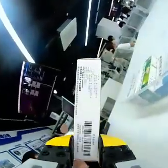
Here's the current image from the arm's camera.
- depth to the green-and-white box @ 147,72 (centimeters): 26.6
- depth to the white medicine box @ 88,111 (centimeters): 11.2
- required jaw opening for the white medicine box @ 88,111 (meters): 0.028
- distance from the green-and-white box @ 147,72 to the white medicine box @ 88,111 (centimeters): 24.1
